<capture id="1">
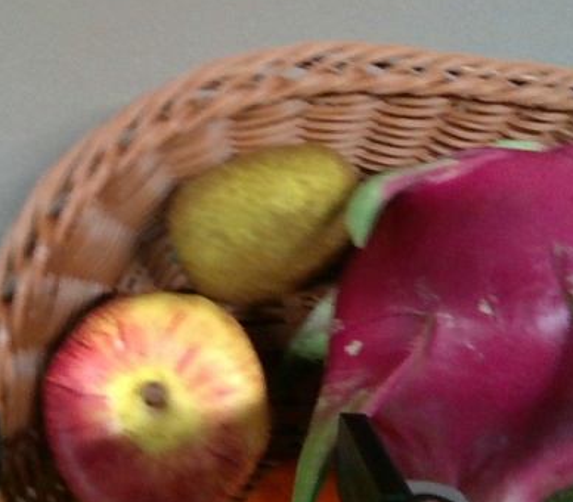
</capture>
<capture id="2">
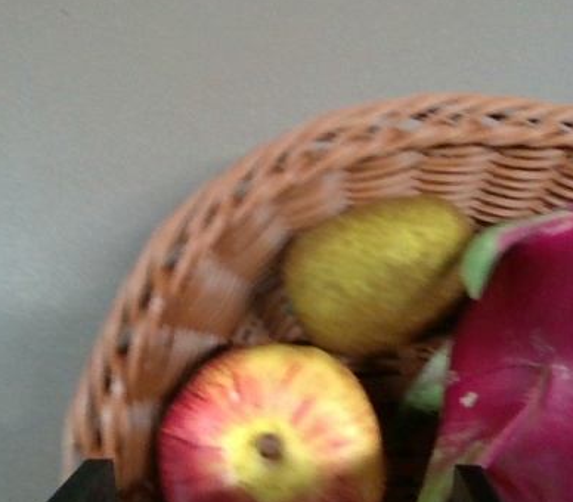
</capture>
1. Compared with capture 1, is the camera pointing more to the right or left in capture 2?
Left
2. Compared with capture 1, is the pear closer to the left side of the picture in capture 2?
No
